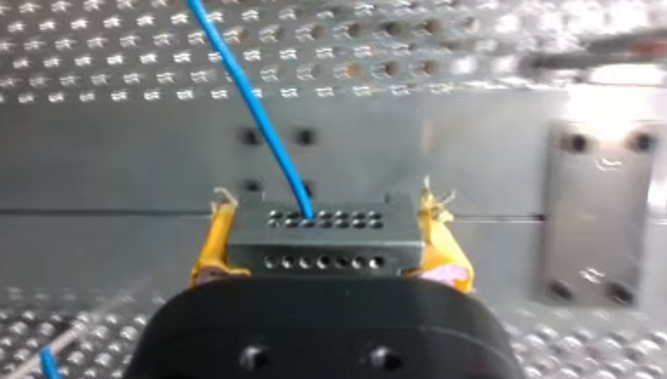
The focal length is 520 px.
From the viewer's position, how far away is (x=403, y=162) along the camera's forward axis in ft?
0.938

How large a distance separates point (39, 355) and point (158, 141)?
17.1cm

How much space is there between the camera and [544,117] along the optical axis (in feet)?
0.907

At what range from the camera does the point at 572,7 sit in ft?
0.860

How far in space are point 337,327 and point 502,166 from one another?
0.227 metres

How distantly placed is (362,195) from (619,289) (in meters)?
0.148

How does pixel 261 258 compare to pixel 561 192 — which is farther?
pixel 561 192

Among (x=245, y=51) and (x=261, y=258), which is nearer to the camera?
(x=261, y=258)

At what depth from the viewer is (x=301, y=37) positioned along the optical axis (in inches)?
11.02

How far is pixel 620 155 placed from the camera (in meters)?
0.278

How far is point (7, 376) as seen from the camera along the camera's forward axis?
1.145ft

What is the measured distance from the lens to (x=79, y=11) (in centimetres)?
29.6

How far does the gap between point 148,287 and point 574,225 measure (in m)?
0.252

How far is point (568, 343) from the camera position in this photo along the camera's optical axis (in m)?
0.301

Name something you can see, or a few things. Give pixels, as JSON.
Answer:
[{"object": "black rectangular multi-hole connector", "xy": [322, 239]}]

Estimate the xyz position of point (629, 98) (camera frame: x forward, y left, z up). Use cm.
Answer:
(27.1, -15.1, 4.6)

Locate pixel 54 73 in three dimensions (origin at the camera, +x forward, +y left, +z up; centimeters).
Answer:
(30.6, 16.2, 6.7)

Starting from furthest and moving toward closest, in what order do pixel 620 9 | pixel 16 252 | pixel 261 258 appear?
pixel 16 252, pixel 620 9, pixel 261 258
